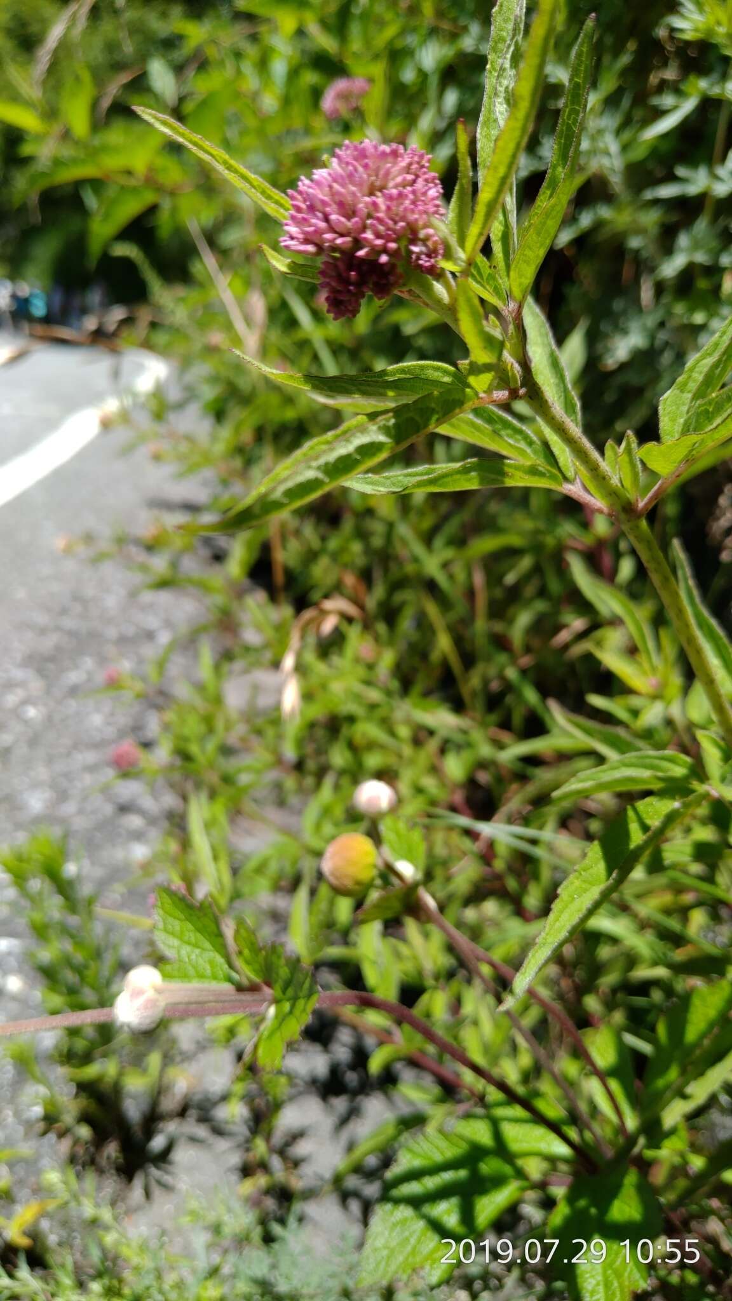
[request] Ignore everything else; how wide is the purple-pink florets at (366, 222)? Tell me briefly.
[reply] I'd estimate 35 millimeters.
